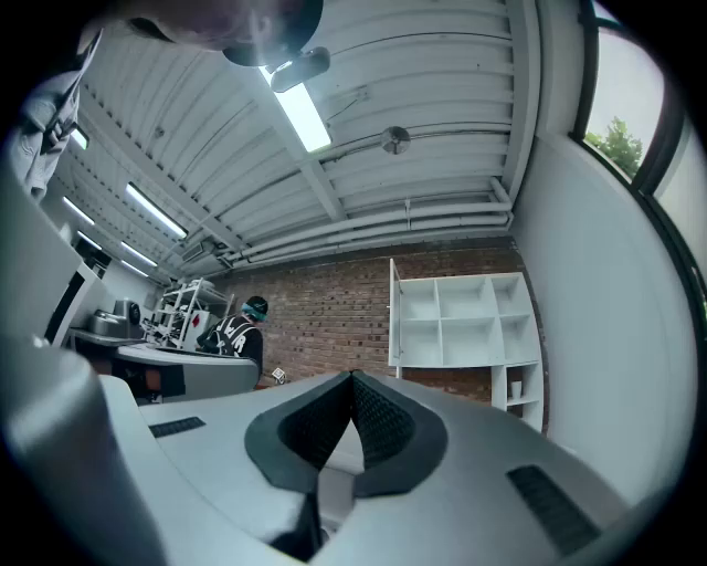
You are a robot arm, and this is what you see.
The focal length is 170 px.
- What's the spatial distance between the spot at pixel [411, 312] and the shelves located at [465, 322] (feet)? Number only.
= 1.5
